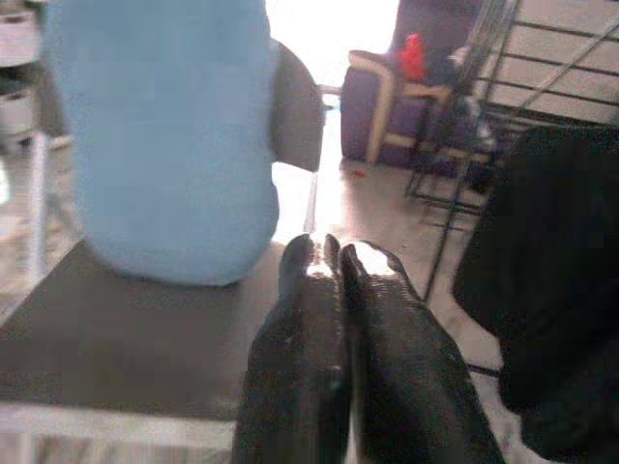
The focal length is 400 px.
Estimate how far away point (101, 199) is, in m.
0.540
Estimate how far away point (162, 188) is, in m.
0.534
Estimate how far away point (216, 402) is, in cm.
45.3
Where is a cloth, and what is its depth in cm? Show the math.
Pixel: (166, 81)
Endpoints: (75, 142), (269, 142)
Size in the image = 269 - 75 = 194 px
Physical size ≈ 25.3 cm
Depth = focal length * physical size / size in the image = 400 * 25.3 / 194 = 52.2 cm
